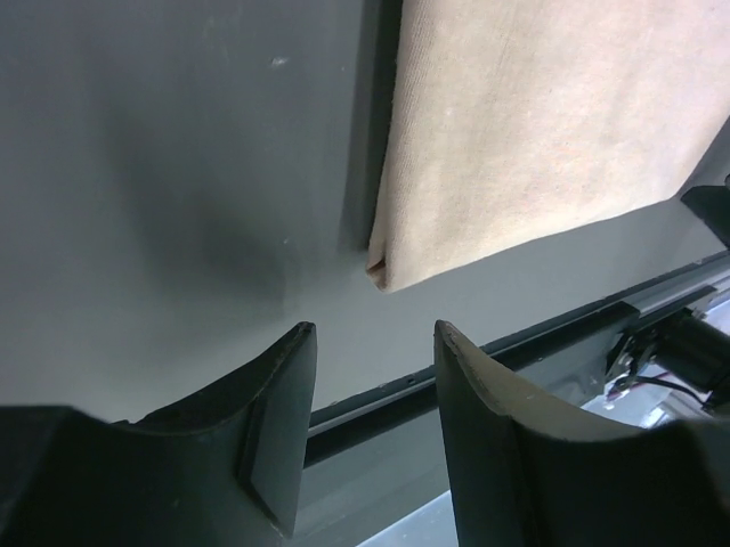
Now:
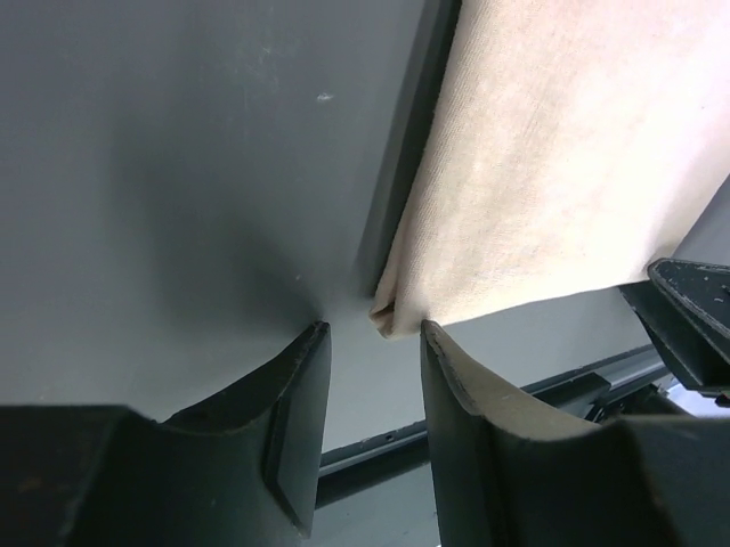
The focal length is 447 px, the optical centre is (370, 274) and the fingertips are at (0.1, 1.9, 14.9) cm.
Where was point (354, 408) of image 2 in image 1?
[362, 356]
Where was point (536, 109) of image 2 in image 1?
[506, 43]
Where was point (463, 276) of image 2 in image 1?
[451, 223]
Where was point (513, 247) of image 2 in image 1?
[502, 188]
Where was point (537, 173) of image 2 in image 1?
[517, 110]
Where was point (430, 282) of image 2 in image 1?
[417, 233]
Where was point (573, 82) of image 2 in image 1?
[544, 7]
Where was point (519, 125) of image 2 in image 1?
[489, 63]
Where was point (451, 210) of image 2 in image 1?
[427, 160]
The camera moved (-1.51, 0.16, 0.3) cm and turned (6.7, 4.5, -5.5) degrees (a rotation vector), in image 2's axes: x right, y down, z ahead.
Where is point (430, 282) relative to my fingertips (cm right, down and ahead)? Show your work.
In image 1: (417, 233)
Lens distortion: small
Corrected for the turn = (417, 233) rotated by (-6.7, -4.5, 5.5) degrees = (383, 288)
Parallax in x = 383 − 430 = -47 px
Pixels from centre = 383 − 370 = 13 px
Depth = (focal length × move right − pixels from centre × move ahead) / parallax = (447 × (-1.51) − 13 × 0.3) / (-47) = (-674.97 − 3.9) / (-47) = -678.87 / (-47) = 14.4 cm
Right of the camera = (x − centre x) × depth / focal length = (430 − 370) × 14.4 / 447 = 1.9 cm
Down from the camera = (y − centre y) × depth / focal length = (282 − 274) × 14.4 / 447 = 0.3 cm
From the fingertips = (right, down, depth) − fingertips = (1.9, 0.3, 14.4) − (0.1, 1.9, 14.9) = (1.8, -1.6, -0.5) cm
Between the fingers? maybe
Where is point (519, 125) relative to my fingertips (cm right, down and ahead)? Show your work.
In image 1: (489, 63)
Lens distortion: small
Corrected for the turn = (489, 63) rotated by (-6.7, -4.5, 5.5) degrees = (464, 137)
Parallax in x = 464 − 519 = -55 px
Pixels from centre = 464 − 370 = 94 px
Depth = (focal length × move right − pixels from centre × move ahead) / parallax = (447 × (-1.51) − 94 × 0.3) / (-55) = (-674.97 − 28.2) / (-55) = -703.17 / (-55) = 12.8 cm
Right of the camera = (x − centre x) × depth / focal length = (519 − 370) × 12.8 / 447 = 4.3 cm
Down from the camera = (y − centre y) × depth / focal length = (125 − 274) × 12.8 / 447 = -4.3 cm
From the fingertips = (right, down, depth) − fingertips = (4.3, -4.3, 12.8) − (0.1, 1.9, 14.9) = (4.2, -6.2, -2.1) cm
Between the fingers? no
